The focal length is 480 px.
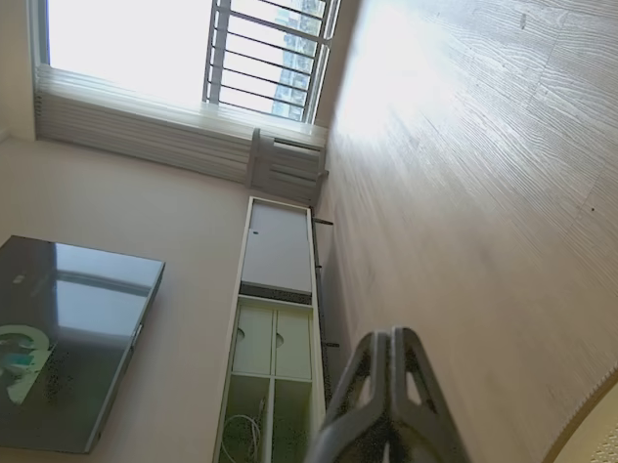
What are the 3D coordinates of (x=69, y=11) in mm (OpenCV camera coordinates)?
(-1601, -1491, 3630)

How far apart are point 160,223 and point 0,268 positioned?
950mm

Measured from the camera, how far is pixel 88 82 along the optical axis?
3789 millimetres

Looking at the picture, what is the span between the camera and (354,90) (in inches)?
119.42

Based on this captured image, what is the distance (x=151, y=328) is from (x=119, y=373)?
38.2 cm

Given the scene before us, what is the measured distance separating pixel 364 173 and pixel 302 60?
181.3 centimetres

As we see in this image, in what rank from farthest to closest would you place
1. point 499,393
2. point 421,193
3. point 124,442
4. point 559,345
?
point 124,442
point 421,193
point 499,393
point 559,345

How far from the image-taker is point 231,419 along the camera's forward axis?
1.730 meters

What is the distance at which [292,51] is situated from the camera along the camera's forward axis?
3786mm

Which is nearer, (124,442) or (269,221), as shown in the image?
(124,442)

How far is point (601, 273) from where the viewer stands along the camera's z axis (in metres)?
0.642

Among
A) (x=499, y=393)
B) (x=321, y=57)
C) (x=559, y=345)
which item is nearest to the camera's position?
(x=559, y=345)

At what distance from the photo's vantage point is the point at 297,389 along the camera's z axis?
172.0cm

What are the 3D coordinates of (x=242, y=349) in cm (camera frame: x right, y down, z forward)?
(-24.0, 43.4, 180.2)

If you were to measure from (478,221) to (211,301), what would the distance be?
1760 millimetres

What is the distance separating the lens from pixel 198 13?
3.646 meters

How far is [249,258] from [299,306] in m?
0.367

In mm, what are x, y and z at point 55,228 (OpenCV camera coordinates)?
(-1358, -10, 2853)

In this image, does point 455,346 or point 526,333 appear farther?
point 455,346

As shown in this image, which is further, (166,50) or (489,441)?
(166,50)

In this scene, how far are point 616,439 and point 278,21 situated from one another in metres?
3.751

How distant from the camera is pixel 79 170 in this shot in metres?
3.492

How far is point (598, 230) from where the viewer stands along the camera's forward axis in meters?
0.663
